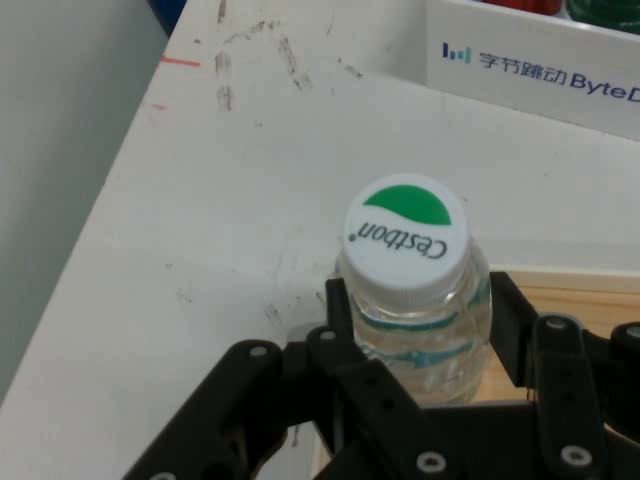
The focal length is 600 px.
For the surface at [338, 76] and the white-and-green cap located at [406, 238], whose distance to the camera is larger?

the surface at [338, 76]

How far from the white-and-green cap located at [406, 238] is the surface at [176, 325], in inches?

approximately 9.1 inches

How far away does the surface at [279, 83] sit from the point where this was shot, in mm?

approximately 418 millimeters

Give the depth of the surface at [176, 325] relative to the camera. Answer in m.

approximately 0.357 meters

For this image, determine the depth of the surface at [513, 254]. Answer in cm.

approximately 34.4 centimeters

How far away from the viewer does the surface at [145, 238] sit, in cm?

approximately 38.5 centimeters

